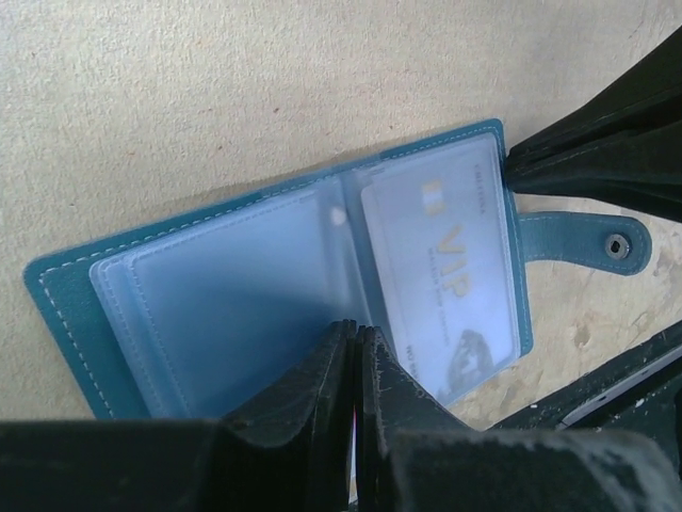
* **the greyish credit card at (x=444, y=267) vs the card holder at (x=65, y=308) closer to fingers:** greyish credit card
